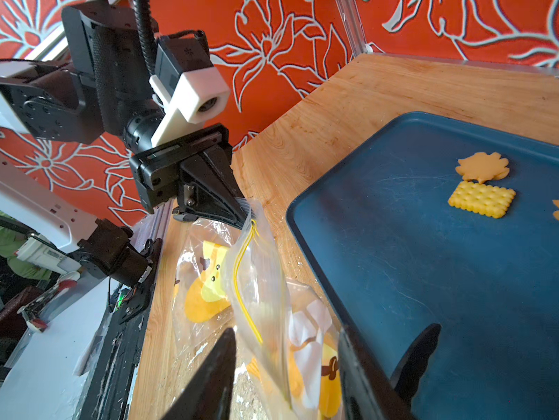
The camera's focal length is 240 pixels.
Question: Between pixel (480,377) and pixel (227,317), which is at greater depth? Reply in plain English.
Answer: Pixel (227,317) is farther.

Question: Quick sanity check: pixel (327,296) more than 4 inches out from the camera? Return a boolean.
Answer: true

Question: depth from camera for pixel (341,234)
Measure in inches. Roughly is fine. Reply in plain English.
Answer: Roughly 13 inches from the viewpoint.

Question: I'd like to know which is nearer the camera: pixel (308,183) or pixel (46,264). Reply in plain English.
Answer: Should be pixel (308,183).

